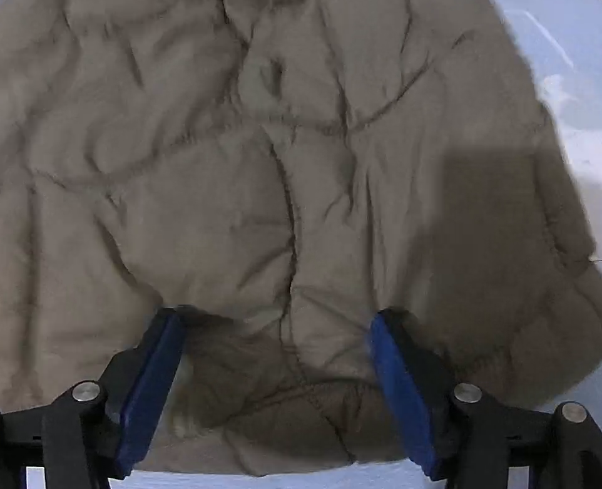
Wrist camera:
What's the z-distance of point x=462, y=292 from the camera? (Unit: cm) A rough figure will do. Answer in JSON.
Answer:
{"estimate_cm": 13}
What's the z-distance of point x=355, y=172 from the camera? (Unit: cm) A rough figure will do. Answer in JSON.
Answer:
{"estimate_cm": 15}
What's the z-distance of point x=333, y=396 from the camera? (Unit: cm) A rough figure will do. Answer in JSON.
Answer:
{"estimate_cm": 13}
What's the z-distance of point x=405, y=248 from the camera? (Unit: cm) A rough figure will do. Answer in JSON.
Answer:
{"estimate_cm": 14}
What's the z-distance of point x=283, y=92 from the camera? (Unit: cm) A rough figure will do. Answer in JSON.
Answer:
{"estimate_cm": 16}
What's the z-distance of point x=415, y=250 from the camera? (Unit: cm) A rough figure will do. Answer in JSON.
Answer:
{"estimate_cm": 14}
